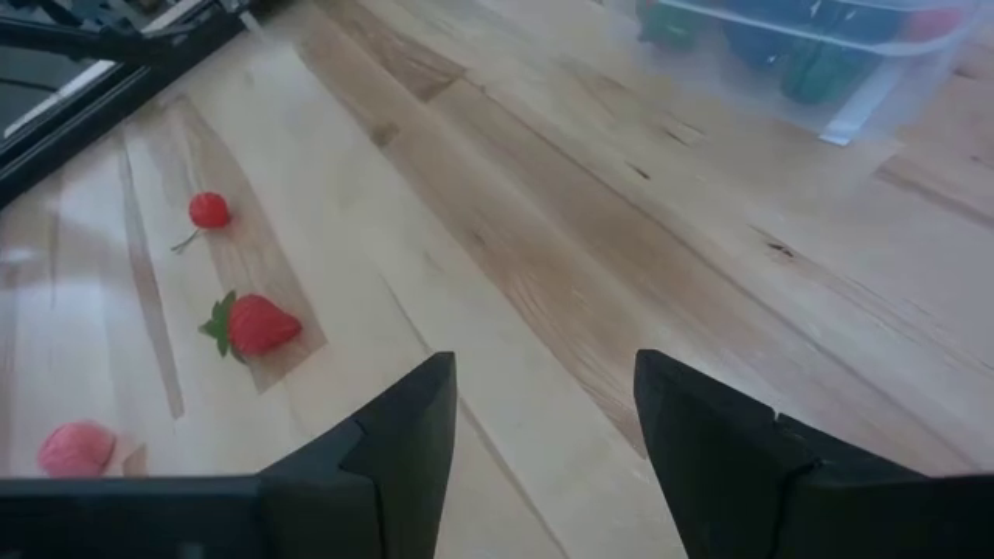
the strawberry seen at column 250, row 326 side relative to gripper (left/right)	Left
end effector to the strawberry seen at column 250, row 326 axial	0.142 m
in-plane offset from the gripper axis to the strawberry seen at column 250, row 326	0.141 m to the left / 0.058 m down
